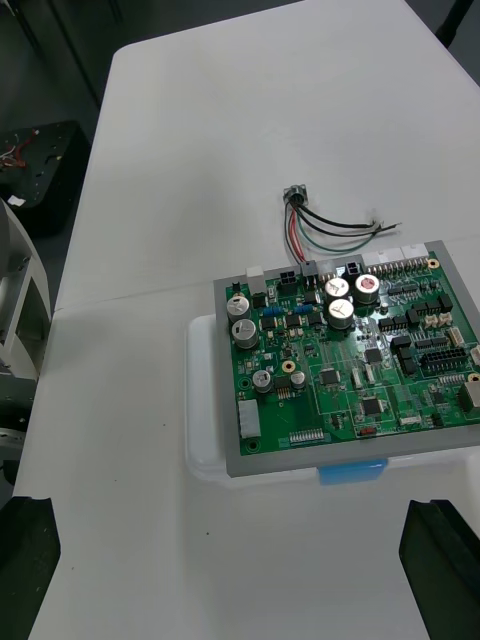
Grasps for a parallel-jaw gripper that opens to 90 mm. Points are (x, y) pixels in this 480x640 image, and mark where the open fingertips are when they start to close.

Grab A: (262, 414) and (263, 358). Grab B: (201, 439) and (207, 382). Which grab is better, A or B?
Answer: A

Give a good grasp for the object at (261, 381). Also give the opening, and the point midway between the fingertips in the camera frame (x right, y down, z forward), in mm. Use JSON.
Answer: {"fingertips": [[261, 420], [290, 349]], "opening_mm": 57, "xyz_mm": [29, 43, 274]}

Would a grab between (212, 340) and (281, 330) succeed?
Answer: Yes

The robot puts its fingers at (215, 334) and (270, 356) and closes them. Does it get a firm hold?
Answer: Yes

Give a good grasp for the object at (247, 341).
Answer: [[221, 345], [271, 330]]

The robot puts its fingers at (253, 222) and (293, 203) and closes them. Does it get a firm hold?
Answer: No

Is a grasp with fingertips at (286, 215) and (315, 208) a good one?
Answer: Yes

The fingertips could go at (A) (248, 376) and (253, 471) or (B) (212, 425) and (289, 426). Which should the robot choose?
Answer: B

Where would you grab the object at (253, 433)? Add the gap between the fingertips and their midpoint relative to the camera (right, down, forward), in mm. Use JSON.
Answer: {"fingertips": [[225, 423], [276, 419]], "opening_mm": 35, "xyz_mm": [11, 67, 264]}

